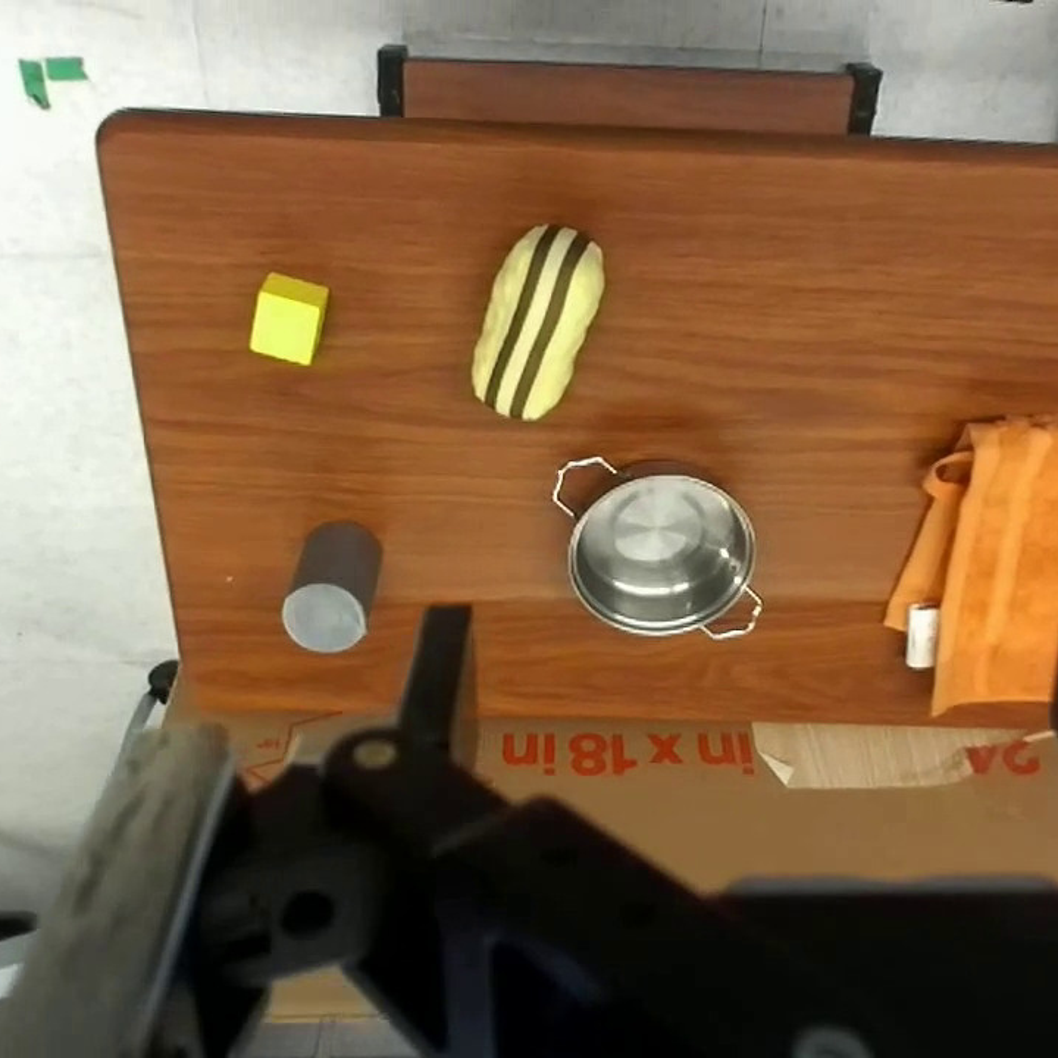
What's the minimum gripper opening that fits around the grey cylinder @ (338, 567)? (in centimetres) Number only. 4.3
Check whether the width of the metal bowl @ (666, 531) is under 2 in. No
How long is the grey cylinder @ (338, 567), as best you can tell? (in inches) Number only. 2.9
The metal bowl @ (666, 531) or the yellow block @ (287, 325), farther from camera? metal bowl
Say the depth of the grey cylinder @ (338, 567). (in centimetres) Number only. 57.4
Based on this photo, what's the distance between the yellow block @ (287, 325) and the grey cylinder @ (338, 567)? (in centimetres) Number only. 13.4
